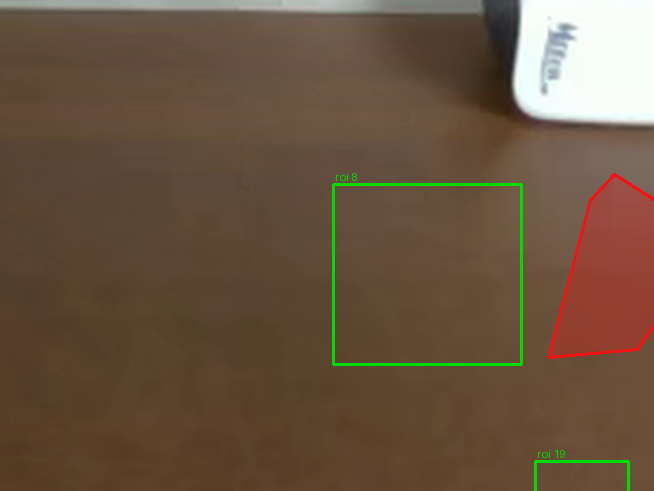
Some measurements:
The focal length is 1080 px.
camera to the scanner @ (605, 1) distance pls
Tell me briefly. Roughly 50.9 cm.
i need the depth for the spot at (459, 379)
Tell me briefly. About 37.3 cm from the camera.
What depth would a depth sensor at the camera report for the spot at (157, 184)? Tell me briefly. 45.8 cm, roughly.
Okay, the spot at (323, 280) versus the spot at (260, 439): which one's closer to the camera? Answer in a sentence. The spot at (260, 439) is nearer the lens.
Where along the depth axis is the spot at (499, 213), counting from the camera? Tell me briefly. 46.2 cm or so.
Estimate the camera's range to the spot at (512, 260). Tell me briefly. Looks like 43.4 cm.
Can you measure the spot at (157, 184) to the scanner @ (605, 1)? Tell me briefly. approx 22.6 cm
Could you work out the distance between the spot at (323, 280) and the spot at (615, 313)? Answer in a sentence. They're about 10.8 cm apart.
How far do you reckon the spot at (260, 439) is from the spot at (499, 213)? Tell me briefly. 17.0 cm or so.
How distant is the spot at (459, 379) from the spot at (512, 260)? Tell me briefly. About 7.9 cm.
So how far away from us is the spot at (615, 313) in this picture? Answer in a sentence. The camera is 41.2 cm from the spot at (615, 313).
